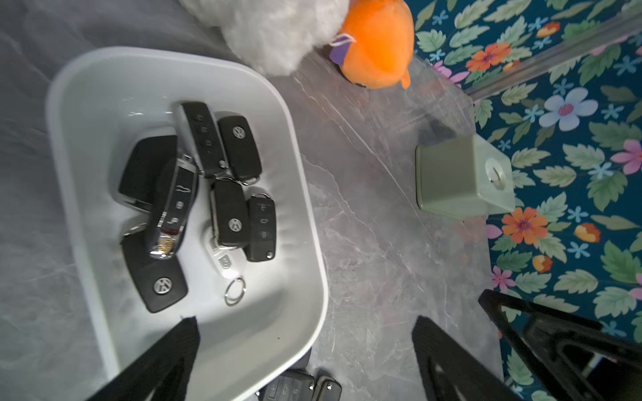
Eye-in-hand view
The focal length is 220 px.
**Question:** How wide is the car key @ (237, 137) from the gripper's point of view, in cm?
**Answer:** 3.3

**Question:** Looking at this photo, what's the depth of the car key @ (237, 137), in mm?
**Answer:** 235

